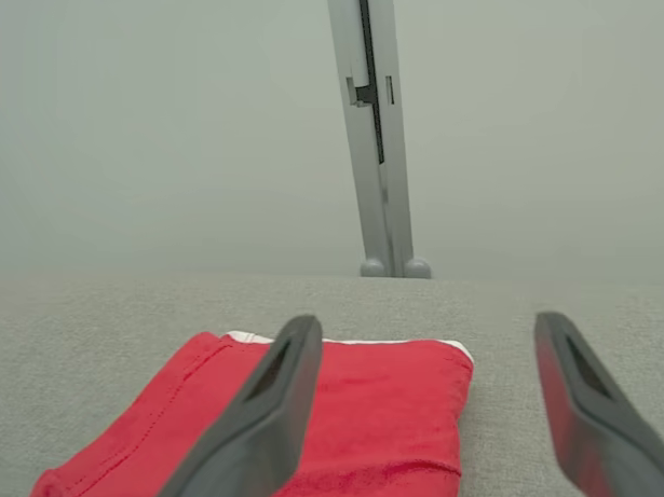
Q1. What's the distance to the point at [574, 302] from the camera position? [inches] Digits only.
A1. 15.4

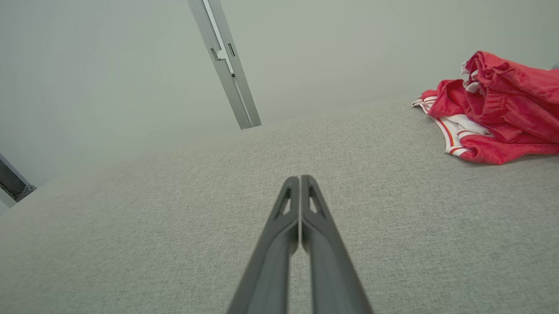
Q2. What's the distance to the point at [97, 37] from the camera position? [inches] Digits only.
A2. 28.3

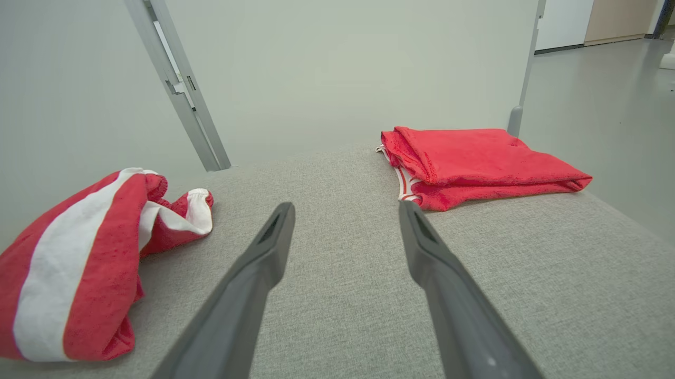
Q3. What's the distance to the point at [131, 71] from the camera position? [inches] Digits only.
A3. 24.5

